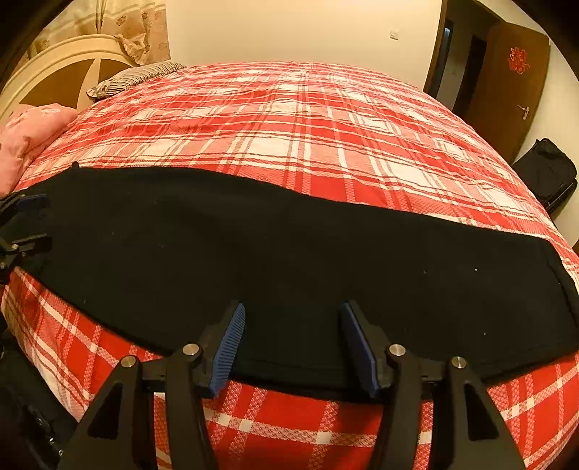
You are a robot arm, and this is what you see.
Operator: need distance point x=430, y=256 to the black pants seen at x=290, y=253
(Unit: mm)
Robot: 104 mm
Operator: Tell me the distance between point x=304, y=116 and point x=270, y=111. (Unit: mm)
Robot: 64 mm
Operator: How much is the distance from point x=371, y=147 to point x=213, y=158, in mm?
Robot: 192 mm
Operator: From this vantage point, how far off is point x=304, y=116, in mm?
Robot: 303 mm
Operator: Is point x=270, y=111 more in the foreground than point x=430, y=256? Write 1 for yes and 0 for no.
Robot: 0
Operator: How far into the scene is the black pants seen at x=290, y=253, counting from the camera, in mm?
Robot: 137 mm
